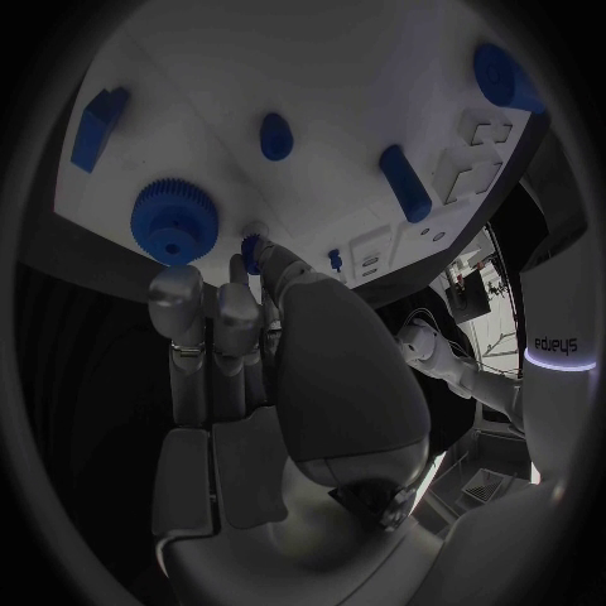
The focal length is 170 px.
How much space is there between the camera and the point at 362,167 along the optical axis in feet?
0.283

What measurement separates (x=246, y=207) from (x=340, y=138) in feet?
0.237

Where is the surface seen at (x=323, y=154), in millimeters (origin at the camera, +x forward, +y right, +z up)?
(76, 13, 63)

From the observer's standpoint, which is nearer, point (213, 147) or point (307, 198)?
point (213, 147)

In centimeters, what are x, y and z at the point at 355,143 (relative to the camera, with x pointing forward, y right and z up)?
(7.3, 3.0, 6.8)

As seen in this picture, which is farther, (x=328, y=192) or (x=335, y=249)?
(x=335, y=249)

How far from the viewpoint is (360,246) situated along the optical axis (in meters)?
0.186

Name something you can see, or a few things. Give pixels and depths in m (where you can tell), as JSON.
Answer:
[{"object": "blue cylinder", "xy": [404, 181], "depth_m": 0.072}, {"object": "short peg", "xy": [275, 134], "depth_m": 0.052}, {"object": "blue block", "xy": [100, 126]}, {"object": "blue gear", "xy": [174, 221], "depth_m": 0.079}]

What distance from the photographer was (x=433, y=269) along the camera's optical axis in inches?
15.94

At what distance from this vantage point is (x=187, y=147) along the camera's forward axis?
6.1 cm

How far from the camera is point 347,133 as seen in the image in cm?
6.7

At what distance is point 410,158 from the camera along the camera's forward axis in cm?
8.2

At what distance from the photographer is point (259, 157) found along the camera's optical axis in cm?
7.0

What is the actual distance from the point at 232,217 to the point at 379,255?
0.189m

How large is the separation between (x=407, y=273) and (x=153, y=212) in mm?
457

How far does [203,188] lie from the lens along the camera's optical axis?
3.37 inches

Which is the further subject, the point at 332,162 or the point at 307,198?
the point at 307,198

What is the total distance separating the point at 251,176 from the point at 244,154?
12 millimetres
